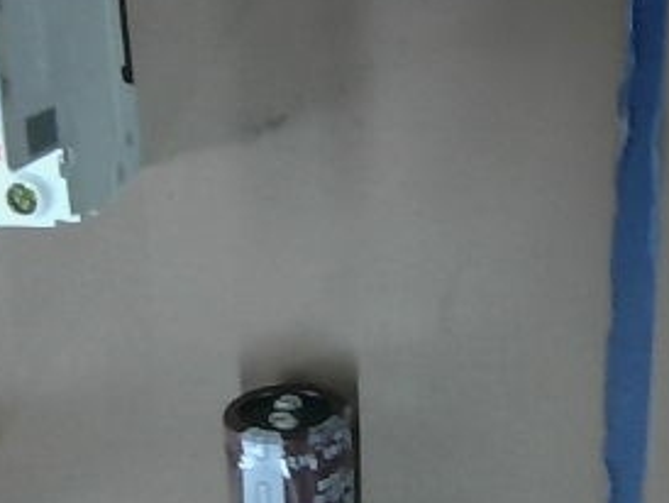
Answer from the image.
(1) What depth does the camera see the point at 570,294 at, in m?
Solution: about 0.264 m
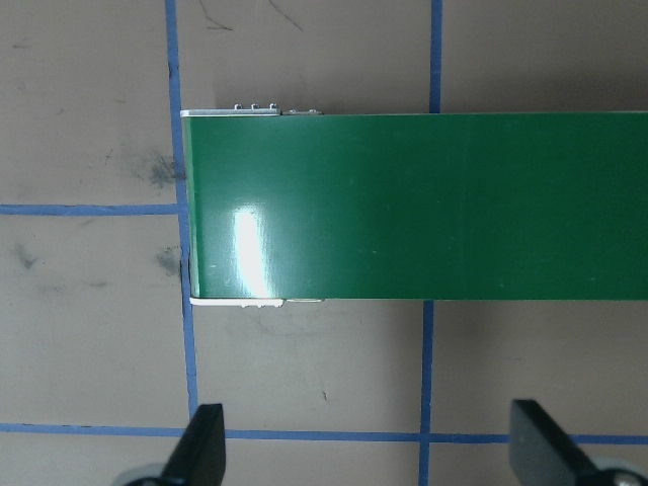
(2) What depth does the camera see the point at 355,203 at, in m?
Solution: about 0.383 m
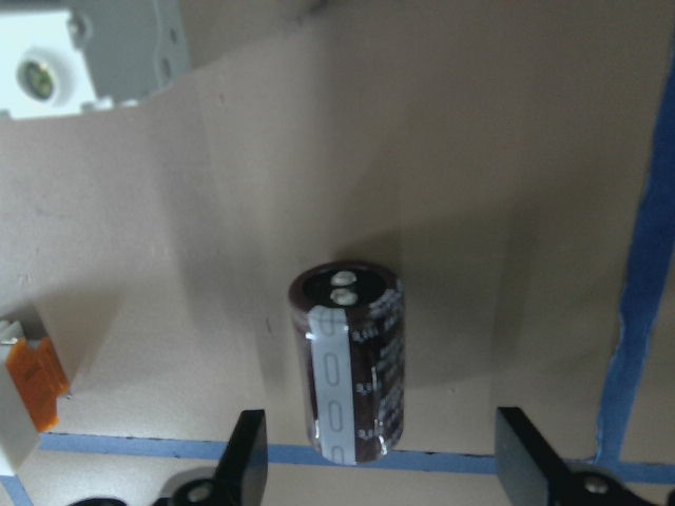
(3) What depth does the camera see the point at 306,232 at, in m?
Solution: about 0.140 m
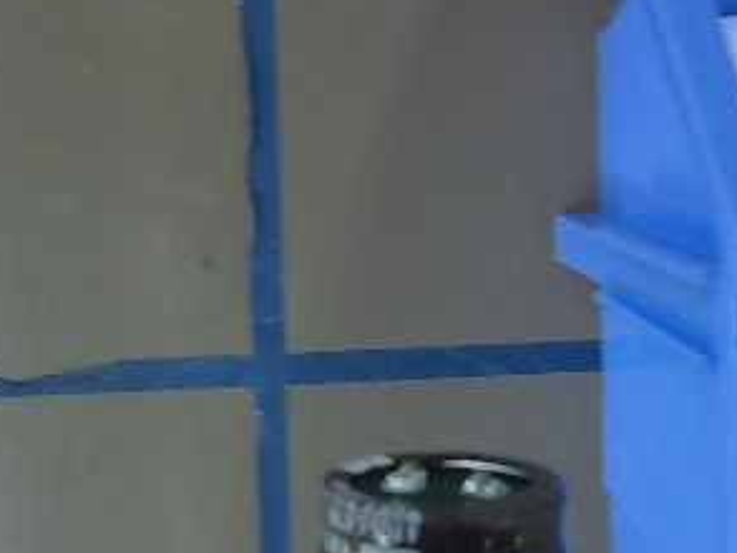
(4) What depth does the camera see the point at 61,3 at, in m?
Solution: about 0.322 m
